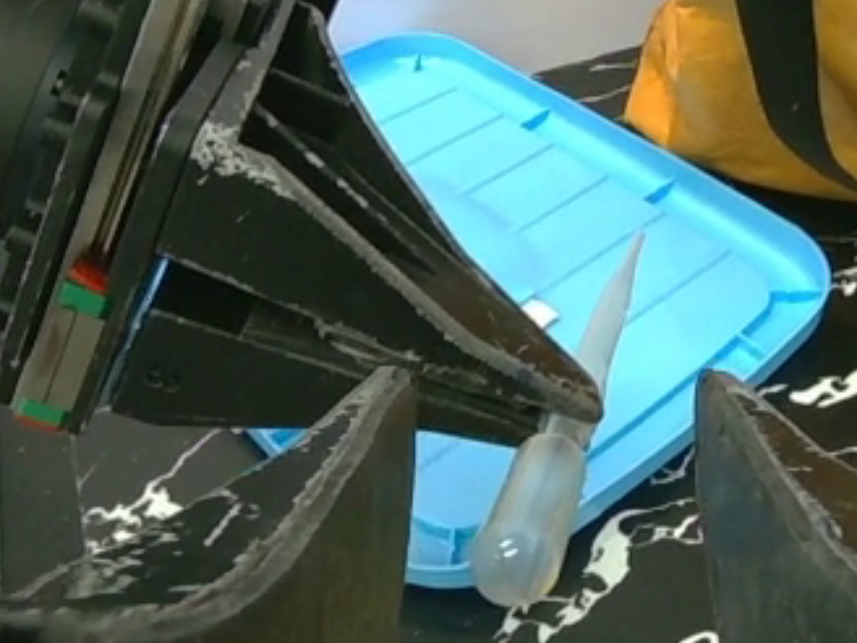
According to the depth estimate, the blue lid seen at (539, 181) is 524 millimetres from the camera.
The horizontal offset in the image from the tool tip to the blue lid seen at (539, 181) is 12 millimetres to the left.
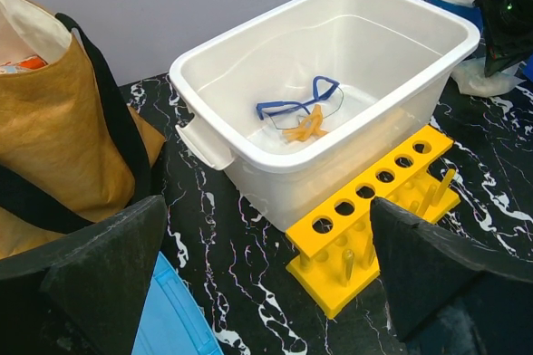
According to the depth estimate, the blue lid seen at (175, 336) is 384 millimetres from the camera.
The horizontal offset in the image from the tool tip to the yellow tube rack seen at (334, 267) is 76 millimetres to the right.
